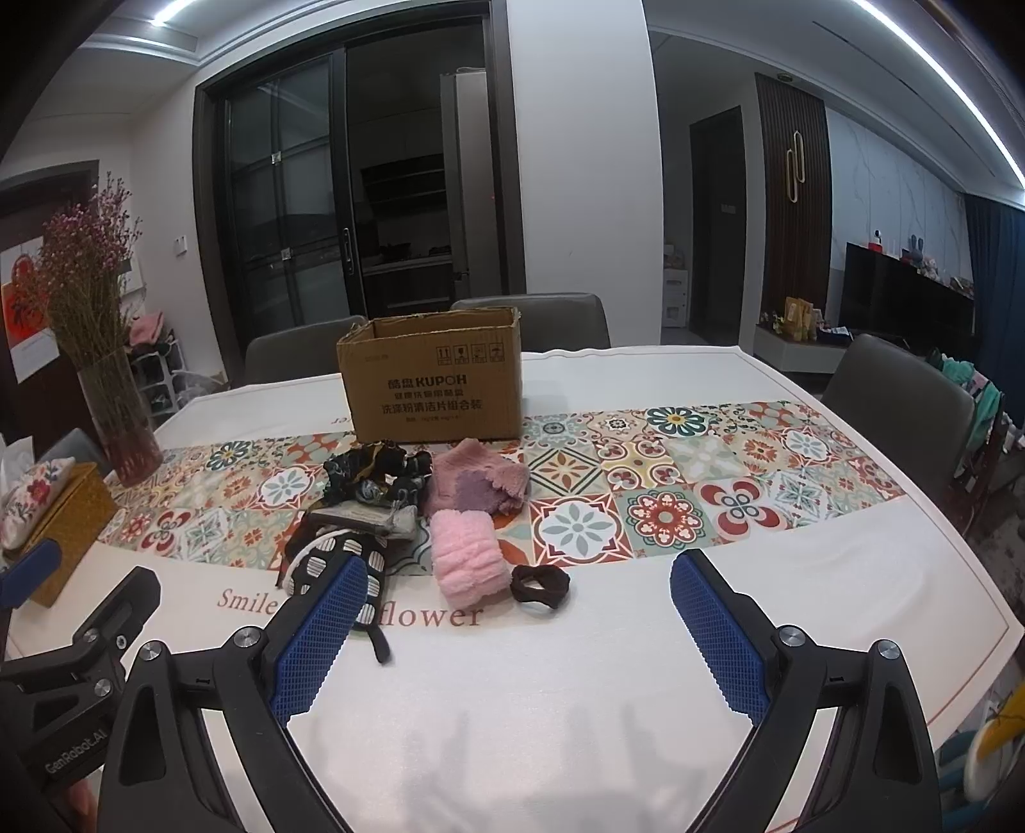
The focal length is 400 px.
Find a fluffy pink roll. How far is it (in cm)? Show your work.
Pixel: (471, 568)
Edges: (433, 566), (498, 542)
Span in pixels = √((498 - 433)² + (566 - 542)²) = 69 px
Physical span ≈ 5.4 cm
Distance = focal length · physical span / span in pixels = 400 · 5.4 / 69 = 31.3 cm
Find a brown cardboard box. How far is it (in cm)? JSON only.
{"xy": [435, 377], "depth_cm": 47.8}
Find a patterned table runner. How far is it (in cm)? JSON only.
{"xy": [656, 481], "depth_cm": 42.9}
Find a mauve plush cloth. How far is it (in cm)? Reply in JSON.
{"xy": [471, 478], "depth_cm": 43.1}
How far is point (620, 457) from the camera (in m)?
0.474
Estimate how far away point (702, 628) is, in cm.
8.7
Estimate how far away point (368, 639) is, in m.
0.273
